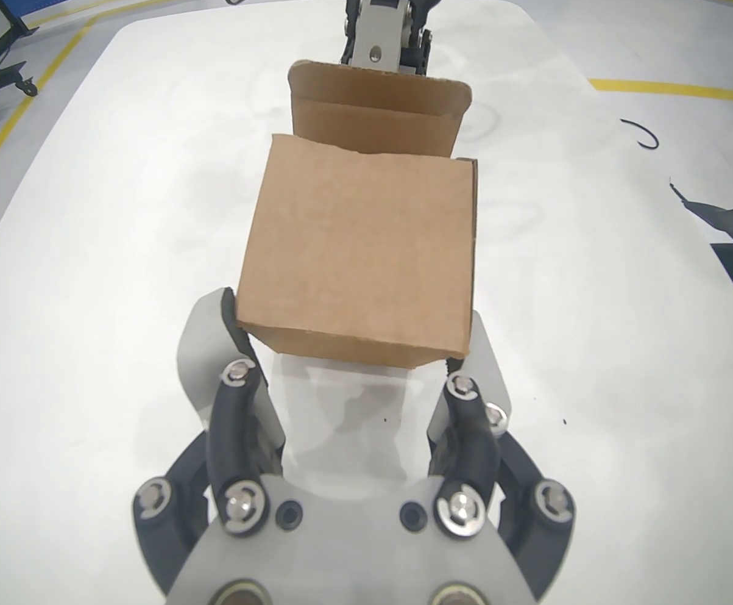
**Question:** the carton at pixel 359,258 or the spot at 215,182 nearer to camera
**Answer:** the carton at pixel 359,258

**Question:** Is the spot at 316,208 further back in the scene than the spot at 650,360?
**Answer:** no

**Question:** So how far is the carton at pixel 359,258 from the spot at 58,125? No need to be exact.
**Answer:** 41 centimeters

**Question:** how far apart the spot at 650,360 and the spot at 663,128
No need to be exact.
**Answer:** 173 centimeters

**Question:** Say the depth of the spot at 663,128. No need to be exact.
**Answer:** 122 centimeters

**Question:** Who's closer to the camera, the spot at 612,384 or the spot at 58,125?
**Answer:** the spot at 612,384

